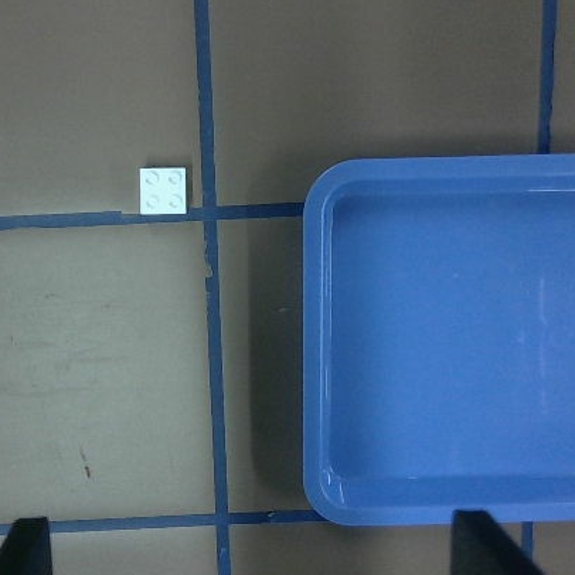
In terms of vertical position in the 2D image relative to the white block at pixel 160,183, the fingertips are further down.
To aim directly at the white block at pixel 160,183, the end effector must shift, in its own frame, up.
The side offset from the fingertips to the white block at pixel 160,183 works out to 0.039 m left.
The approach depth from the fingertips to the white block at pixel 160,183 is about 0.314 m.
